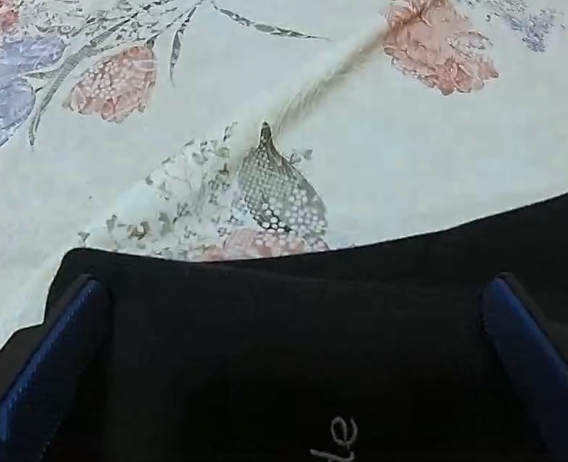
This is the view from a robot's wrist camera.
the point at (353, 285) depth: 12.4 centimetres
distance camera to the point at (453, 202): 18.5 centimetres
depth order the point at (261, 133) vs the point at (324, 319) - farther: the point at (261, 133)
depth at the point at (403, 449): 10.7 centimetres
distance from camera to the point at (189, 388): 11.0 centimetres
